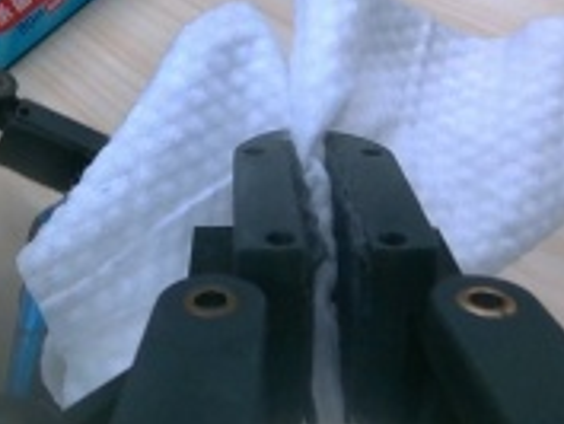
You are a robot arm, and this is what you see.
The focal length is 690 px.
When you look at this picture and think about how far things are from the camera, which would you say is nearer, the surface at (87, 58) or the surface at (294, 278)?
the surface at (294, 278)
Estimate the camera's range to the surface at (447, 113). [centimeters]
10.2 centimetres
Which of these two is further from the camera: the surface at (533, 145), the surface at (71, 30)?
the surface at (71, 30)
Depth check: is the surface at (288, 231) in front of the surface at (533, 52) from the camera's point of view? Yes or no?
yes
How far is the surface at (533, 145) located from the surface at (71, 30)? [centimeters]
24.4 centimetres
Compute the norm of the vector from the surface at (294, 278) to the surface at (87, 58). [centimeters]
23.5 centimetres
